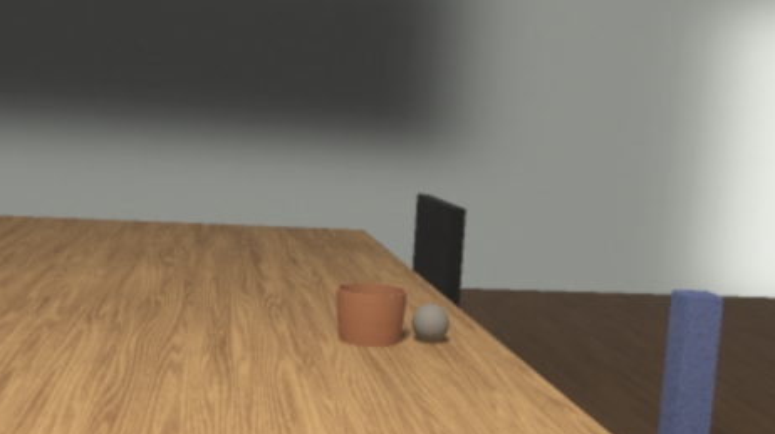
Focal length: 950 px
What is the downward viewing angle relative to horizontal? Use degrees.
6 deg

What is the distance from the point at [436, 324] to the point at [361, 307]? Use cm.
9.7 cm

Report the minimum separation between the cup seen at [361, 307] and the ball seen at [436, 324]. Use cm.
1.1 cm

